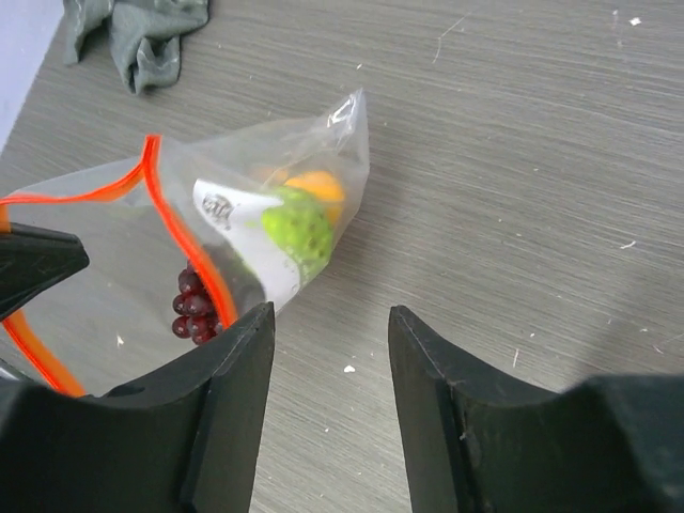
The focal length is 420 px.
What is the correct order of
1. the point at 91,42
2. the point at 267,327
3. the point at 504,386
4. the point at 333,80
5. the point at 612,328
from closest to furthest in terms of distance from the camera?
the point at 504,386
the point at 267,327
the point at 612,328
the point at 333,80
the point at 91,42

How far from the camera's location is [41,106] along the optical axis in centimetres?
58.4

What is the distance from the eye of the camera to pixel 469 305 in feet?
1.275

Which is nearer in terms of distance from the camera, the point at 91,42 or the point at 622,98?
the point at 622,98

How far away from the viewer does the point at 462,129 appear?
414 mm

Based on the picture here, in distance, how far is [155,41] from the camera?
50.5cm

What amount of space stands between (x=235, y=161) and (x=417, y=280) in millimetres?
237

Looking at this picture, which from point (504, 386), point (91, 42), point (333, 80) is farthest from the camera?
point (91, 42)

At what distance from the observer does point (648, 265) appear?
13.88 inches

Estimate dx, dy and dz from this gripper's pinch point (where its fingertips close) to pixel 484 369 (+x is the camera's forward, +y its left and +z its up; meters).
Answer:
(-0.063, -0.033, -0.005)

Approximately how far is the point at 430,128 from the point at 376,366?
0.794 ft

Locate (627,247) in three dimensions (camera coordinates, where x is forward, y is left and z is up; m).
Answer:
(0.359, -0.252, 0.012)

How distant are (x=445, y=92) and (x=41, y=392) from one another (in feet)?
1.474

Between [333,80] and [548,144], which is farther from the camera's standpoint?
[333,80]

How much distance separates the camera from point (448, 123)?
419mm

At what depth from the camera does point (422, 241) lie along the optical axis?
40.9 cm

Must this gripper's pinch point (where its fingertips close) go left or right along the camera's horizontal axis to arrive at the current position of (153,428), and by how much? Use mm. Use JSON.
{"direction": "left", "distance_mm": 21}

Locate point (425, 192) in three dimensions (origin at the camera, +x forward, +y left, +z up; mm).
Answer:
(415, -89, 68)

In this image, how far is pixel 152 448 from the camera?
5.5cm

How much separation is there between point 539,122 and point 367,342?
0.873ft

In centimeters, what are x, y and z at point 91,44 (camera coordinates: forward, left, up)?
(57.2, 33.7, 29.9)

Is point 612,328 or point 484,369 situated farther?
point 612,328

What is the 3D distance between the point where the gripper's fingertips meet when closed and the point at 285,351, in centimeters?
29.6

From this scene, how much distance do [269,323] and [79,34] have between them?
57.5 centimetres

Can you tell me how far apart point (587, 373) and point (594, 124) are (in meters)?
0.223

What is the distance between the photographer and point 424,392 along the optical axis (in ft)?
0.292

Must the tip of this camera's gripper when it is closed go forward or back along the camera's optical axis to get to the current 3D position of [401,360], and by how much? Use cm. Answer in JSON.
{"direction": "back", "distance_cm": 2.9}
